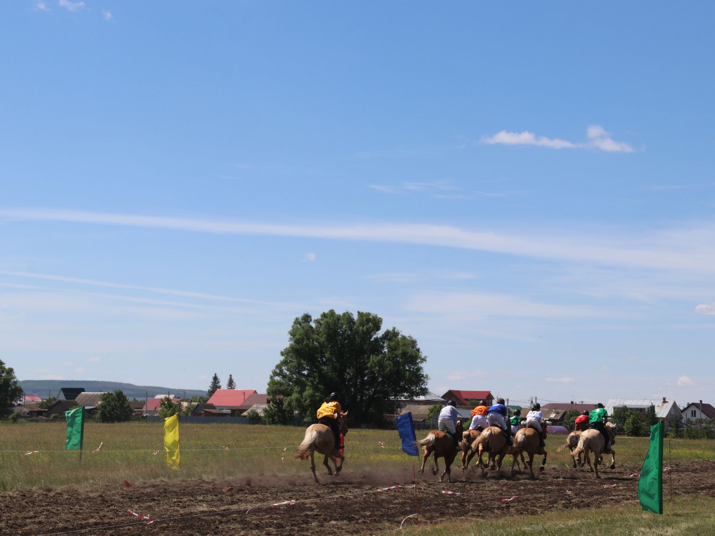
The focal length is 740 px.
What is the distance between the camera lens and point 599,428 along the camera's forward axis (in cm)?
2265

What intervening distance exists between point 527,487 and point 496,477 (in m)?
2.52

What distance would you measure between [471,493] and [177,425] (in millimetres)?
8148

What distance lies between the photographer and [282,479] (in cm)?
1855

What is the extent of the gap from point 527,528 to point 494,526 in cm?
59

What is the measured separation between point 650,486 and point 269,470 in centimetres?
1042

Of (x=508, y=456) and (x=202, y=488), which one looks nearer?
(x=202, y=488)

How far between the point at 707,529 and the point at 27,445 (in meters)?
29.4

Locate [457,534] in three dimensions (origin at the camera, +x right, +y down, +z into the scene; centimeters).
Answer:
(151, 404, 1117)

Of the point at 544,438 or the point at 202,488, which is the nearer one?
the point at 202,488

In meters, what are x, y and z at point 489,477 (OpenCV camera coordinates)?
(3.76, 5.97, 21.04)

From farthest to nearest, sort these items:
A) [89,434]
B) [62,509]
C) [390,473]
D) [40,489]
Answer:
[89,434], [390,473], [40,489], [62,509]

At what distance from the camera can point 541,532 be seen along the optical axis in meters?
11.2

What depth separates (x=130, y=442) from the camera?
3568cm

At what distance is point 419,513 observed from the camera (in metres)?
13.9

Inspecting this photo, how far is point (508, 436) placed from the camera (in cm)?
2103

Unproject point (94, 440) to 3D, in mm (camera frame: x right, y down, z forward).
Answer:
(-13848, 9111, 39368)

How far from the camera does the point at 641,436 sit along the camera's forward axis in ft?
216

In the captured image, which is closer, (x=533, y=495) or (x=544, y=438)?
(x=533, y=495)

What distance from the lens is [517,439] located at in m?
21.8

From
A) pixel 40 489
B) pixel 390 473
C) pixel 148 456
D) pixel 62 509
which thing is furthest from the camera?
pixel 148 456

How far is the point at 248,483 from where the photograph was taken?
1768 cm

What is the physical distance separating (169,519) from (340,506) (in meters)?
3.31
